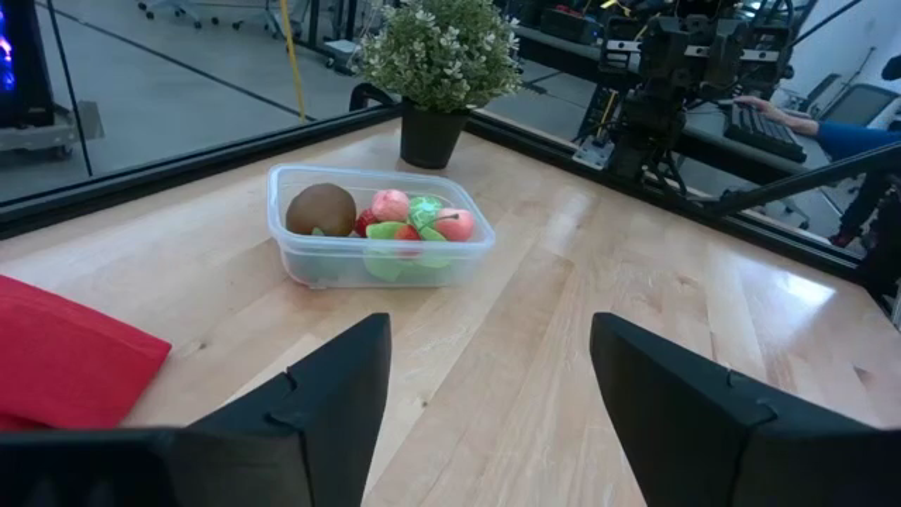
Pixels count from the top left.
1. How far is it from the fingertips to the brown kiwi? (Unit: centimetres)
Roughly 27.9 cm.
2. How far are the fingers' ends from the red strawberry @ (x=368, y=218)? (Unit: centimetres)
Roughly 28.5 cm.
